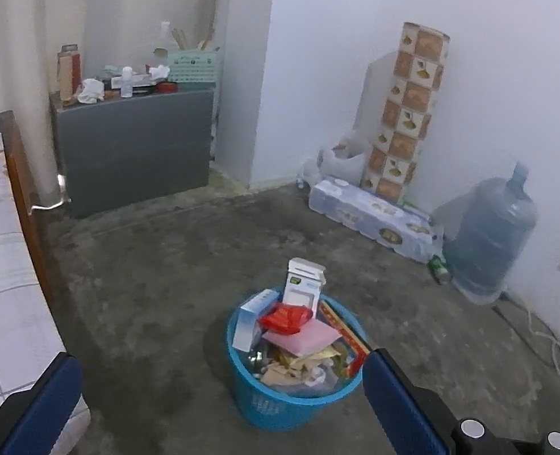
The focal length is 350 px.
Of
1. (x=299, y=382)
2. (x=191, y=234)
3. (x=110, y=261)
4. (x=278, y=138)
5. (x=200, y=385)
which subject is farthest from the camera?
(x=278, y=138)

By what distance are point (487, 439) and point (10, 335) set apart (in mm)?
275

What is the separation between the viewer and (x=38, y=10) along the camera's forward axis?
75.2cm

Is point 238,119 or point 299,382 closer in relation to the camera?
point 299,382

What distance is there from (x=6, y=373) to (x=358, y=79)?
1.607 m

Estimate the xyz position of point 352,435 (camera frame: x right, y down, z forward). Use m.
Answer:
(0.171, 0.433, 0.647)

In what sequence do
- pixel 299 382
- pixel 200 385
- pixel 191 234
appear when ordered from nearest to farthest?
pixel 299 382 → pixel 200 385 → pixel 191 234

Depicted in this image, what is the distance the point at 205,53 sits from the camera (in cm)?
112.7

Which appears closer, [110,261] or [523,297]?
[110,261]

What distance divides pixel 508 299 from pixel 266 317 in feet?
3.675

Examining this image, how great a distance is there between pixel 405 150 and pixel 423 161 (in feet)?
0.618

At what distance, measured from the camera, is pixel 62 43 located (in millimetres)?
965

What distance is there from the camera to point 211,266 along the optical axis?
3.293 feet

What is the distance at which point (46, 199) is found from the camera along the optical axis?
106.2 cm

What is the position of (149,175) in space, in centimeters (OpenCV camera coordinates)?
(-45.7, -19.2, 118.0)

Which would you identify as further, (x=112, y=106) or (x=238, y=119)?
(x=238, y=119)

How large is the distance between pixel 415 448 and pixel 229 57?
1.402 metres

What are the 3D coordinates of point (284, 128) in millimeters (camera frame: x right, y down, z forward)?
(24, -389, 1357)

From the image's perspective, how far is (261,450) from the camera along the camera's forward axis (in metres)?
0.587

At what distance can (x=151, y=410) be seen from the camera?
60.4cm

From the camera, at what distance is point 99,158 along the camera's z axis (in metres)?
1.020

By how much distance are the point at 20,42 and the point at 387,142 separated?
131.2 centimetres

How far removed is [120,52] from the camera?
1.125 meters
